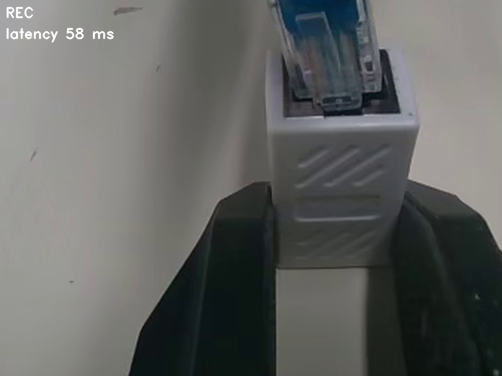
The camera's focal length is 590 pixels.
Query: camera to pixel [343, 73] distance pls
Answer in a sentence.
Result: Pixel [343, 73] sits about 0.075 m away.
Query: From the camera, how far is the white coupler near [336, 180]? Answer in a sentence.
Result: It's roughly 0.082 m from the lens.
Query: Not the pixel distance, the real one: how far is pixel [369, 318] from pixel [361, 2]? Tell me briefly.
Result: Roughly 0.050 m.
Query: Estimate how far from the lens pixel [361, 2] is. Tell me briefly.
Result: 0.070 m, roughly.
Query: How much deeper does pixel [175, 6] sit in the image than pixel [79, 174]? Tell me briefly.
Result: By about 0.030 m.
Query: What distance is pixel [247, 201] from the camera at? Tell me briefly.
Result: 0.088 m.
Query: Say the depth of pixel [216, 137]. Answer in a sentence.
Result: Its depth is about 0.120 m.
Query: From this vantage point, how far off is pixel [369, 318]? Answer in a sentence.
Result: That's 0.095 m.
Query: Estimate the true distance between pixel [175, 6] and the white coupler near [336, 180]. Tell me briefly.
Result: ~0.084 m
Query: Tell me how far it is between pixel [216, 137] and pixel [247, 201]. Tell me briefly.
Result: Around 0.035 m.
